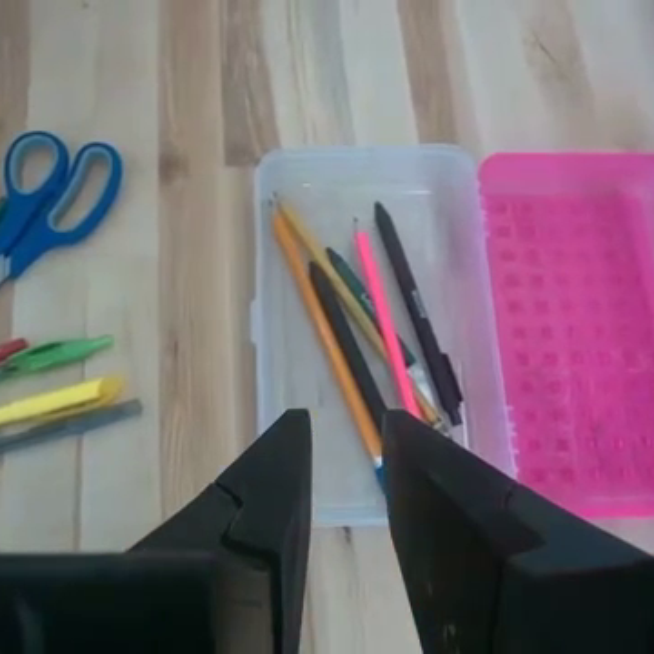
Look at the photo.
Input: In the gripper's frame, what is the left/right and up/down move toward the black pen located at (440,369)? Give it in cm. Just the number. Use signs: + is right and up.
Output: 7.6, -8.4
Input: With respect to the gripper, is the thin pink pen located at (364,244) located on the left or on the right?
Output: right
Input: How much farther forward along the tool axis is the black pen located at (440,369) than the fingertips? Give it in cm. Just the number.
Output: 21.5
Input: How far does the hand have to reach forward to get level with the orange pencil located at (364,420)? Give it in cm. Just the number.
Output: 19.9
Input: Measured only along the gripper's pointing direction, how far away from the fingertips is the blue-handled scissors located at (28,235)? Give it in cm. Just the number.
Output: 26.3
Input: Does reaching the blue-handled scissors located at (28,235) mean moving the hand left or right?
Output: left
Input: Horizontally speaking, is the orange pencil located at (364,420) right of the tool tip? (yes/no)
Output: yes
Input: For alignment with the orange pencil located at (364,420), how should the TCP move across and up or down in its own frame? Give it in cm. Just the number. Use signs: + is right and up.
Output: 3.1, -10.9
